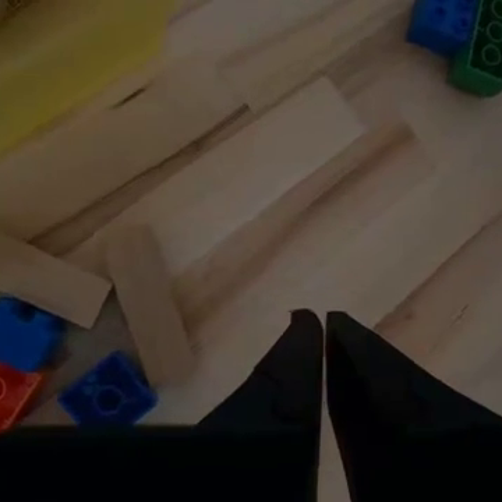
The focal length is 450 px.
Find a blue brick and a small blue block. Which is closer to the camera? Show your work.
Blue brick: at (445, 28), depth ≈ 26.6 cm
Small blue block: at (11, 332), depth ≈ 19.3 cm
Depths: 19.3 < 26.6
Closer to the camera: small blue block
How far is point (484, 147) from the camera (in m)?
0.291
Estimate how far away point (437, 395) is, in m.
0.066
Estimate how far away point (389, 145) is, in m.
0.275
